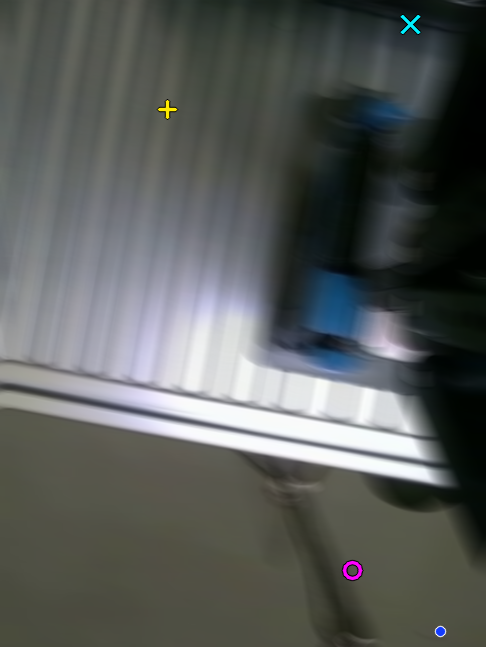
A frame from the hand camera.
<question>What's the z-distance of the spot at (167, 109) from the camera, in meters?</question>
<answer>0.343m</answer>
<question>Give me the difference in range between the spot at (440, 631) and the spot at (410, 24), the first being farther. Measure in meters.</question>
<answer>0.826m</answer>
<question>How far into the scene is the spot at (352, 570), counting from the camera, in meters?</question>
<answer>1.164m</answer>
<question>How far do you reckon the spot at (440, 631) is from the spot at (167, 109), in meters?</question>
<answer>1.437m</answer>
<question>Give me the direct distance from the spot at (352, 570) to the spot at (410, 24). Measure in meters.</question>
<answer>1.234m</answer>
